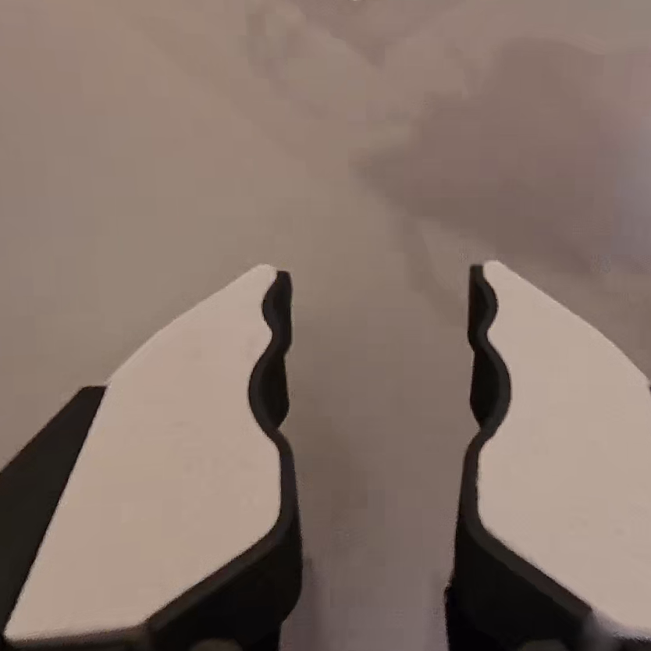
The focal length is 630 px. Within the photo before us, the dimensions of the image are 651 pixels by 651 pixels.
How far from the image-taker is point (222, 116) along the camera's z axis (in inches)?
12.11

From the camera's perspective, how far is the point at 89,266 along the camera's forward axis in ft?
0.866

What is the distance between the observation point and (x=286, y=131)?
0.309 meters

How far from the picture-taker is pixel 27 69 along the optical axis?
0.305 metres

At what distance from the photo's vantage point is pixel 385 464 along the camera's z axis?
9.52 inches

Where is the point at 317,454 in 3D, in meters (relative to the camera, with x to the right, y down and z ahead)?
(-0.001, 0.048, 0.241)

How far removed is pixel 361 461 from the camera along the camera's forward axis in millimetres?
241

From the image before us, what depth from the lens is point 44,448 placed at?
8.6 cm

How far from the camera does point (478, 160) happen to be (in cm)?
31.8

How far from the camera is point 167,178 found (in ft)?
0.944
